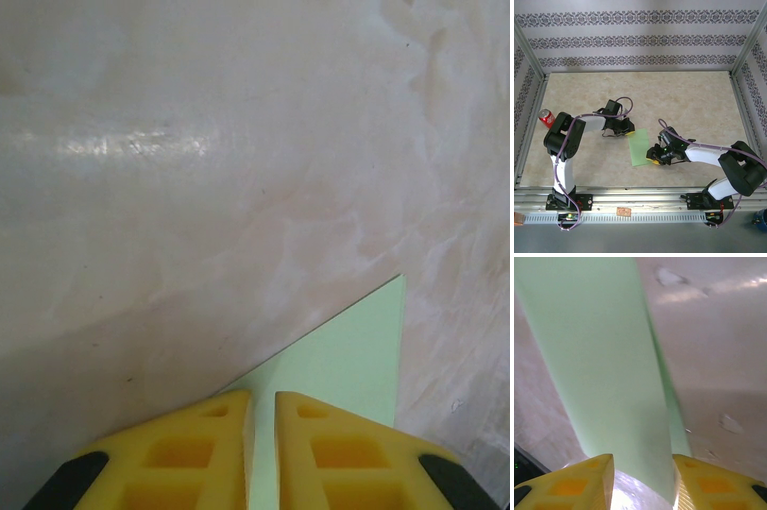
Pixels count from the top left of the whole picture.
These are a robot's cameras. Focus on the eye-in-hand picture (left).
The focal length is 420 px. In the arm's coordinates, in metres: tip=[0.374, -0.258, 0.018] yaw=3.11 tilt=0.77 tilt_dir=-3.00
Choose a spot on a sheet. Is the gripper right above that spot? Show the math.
Sheet: pixel (352, 356)
Spot straight below the gripper: (253, 405)
Error right in the picture: about 0.035 m
Error up in the picture: about -0.001 m
Picture right, in the arm's axes = (cos(yaw), sin(yaw)) = (cos(3.11), sin(3.11)) = (-1.000, 0.032)
Picture up, in the arm's axes = (-sin(yaw), cos(yaw)) = (-0.032, -1.000)
Move = error right * picture right + error up * picture up = 0.035 * (-1.000, 0.032) + (-0.001) * (-0.032, -1.000) = (-0.035, 0.002) m
New position = tip + move = (0.374, -0.258) + (-0.035, 0.002) = (0.339, -0.256) m
Distance to move = sqrt((-0.035)^2 + 0.002^2) = 0.035 m
Lined up (within 0.02 m)? 0.035 >= 0.02, so no
